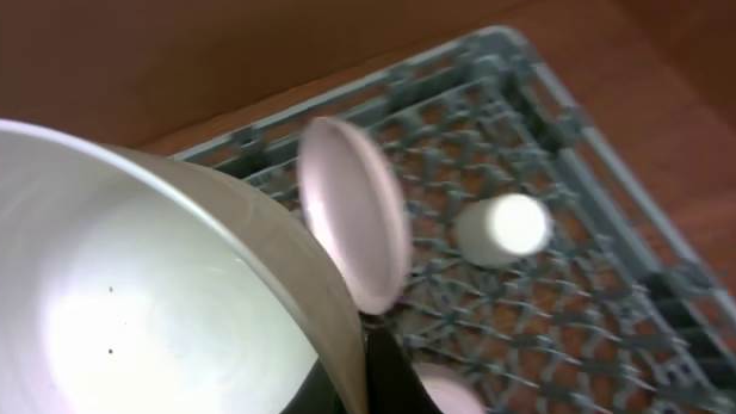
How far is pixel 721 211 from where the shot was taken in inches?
18.67

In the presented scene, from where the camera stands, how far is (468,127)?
506 mm

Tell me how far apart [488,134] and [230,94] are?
13.43 inches

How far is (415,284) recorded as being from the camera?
440mm

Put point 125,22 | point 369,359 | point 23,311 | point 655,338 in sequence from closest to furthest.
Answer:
point 369,359
point 23,311
point 125,22
point 655,338

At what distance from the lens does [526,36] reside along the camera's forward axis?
1.859 feet

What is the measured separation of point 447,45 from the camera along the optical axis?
44.4 cm

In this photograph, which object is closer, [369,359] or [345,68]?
[369,359]

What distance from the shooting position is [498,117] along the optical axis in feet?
1.654

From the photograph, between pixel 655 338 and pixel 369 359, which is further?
pixel 655 338

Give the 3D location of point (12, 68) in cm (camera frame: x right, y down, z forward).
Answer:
(-33.6, -13.1, 35.6)

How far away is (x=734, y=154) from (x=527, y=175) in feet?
0.888

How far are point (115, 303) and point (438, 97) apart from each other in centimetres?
46.0

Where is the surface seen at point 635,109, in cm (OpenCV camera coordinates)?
(36.1, -13.2, 52.3)

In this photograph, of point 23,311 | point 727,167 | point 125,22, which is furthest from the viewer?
point 727,167

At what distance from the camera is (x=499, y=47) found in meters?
0.461

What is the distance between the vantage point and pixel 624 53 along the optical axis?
1.818 ft

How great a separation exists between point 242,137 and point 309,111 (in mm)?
78

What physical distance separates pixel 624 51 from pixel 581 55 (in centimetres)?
6.3

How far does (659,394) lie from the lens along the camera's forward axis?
1.308ft

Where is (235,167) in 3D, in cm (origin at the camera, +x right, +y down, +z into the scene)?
(-15.1, -4.5, 43.9)

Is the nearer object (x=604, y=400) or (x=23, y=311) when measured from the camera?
(x=23, y=311)

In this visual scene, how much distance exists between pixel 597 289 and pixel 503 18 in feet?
1.330
